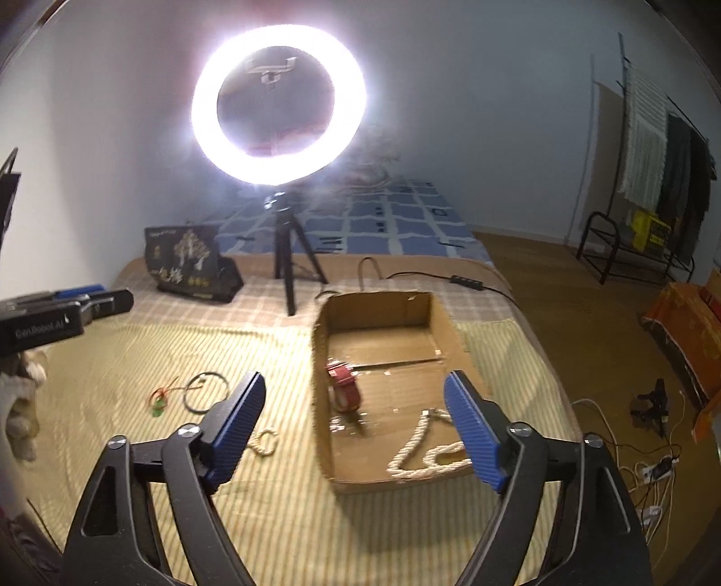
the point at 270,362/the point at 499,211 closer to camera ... The point at 270,362
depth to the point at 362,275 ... 22.3 inches
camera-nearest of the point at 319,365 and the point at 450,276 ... The point at 319,365
